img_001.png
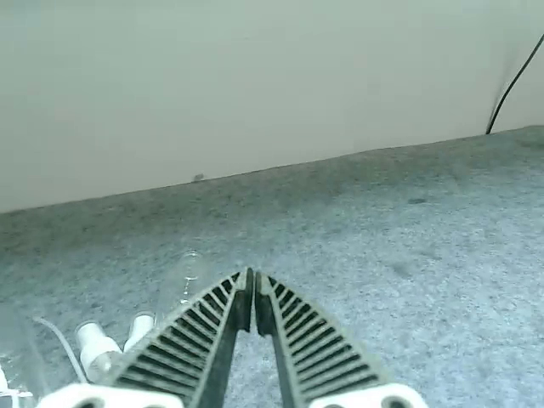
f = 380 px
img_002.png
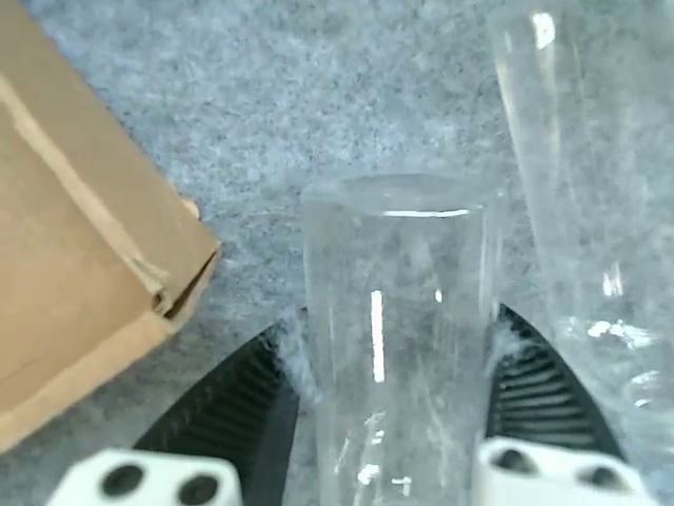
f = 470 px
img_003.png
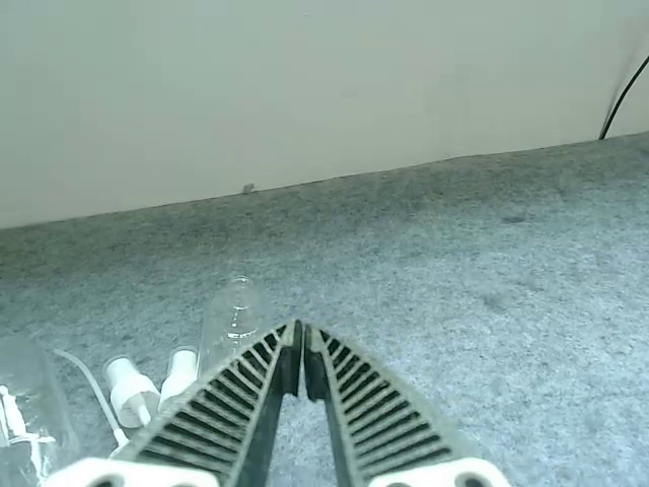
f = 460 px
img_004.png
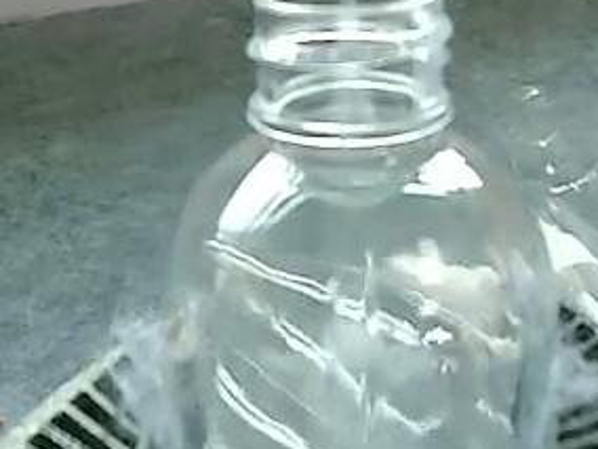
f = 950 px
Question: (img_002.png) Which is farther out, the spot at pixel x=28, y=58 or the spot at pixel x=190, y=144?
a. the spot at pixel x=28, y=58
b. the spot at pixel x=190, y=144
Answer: b

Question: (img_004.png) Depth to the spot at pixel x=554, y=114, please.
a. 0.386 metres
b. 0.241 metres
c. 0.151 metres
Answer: a

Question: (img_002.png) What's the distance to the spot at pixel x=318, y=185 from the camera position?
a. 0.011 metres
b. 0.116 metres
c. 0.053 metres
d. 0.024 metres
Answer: b

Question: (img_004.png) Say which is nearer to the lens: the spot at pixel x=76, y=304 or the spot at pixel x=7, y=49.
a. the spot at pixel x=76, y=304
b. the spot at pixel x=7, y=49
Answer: a

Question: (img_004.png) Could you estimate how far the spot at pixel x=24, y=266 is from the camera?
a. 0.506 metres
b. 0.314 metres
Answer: b

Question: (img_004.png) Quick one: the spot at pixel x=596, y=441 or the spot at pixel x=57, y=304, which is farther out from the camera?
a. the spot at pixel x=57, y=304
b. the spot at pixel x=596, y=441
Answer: a

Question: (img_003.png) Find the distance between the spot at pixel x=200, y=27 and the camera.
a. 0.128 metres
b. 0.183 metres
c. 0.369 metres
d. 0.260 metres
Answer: c

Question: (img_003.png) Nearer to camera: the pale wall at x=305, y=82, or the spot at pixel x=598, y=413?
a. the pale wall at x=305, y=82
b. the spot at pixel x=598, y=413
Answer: b

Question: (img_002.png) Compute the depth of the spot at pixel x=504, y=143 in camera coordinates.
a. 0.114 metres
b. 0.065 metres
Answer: a

